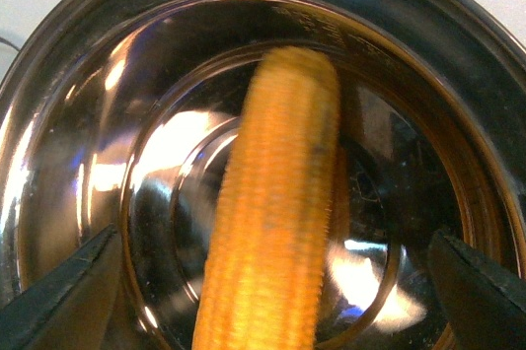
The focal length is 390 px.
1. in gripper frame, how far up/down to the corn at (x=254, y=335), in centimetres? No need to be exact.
7 down
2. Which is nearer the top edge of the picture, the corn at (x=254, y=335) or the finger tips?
the finger tips
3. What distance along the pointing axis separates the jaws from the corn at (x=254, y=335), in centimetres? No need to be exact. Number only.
2
